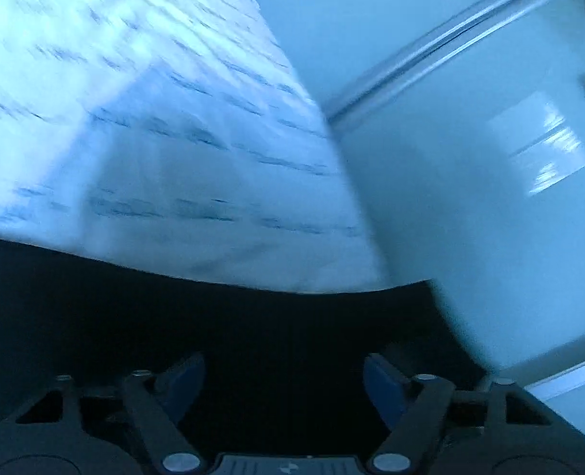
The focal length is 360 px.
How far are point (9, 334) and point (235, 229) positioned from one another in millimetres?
153

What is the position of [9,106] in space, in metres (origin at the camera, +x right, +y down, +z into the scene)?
(-0.157, -0.080, 0.145)

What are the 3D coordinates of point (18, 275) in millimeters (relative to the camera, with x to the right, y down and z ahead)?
(-115, 12, 117)

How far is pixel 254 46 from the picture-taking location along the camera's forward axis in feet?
1.368

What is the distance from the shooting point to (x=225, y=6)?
44.2cm

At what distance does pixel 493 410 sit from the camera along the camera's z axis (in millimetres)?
69

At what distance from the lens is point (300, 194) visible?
30.7 centimetres

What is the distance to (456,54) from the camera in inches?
26.59

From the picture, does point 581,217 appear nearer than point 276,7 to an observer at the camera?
Yes

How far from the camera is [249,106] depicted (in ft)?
1.060

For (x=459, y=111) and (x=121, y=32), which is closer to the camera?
(x=121, y=32)

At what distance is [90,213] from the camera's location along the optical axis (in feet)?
0.528

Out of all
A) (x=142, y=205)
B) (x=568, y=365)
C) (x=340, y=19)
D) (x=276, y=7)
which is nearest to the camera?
(x=142, y=205)

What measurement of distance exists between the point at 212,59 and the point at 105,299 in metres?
0.277

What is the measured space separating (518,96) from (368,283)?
0.589 meters

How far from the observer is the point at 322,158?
0.369m

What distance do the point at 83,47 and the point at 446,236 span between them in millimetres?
663

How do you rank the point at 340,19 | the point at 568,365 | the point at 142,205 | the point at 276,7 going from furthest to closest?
the point at 276,7 > the point at 340,19 > the point at 568,365 > the point at 142,205

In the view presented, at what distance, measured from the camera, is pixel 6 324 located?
4.10 inches

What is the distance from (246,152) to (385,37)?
0.737 m

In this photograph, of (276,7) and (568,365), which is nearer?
(568,365)

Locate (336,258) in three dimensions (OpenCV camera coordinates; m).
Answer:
(0.037, 0.017, 0.297)

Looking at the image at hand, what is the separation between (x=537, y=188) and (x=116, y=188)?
0.680 meters
